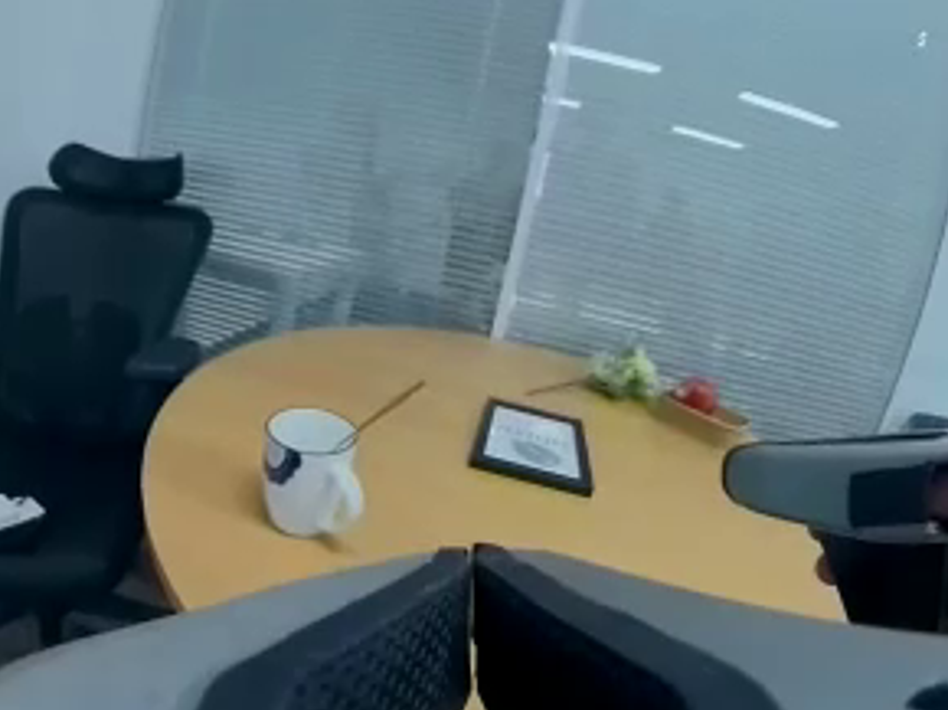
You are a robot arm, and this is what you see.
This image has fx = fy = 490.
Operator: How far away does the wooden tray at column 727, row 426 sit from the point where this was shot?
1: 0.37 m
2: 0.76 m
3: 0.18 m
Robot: 2
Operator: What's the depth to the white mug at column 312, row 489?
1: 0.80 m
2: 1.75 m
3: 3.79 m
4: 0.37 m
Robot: 4
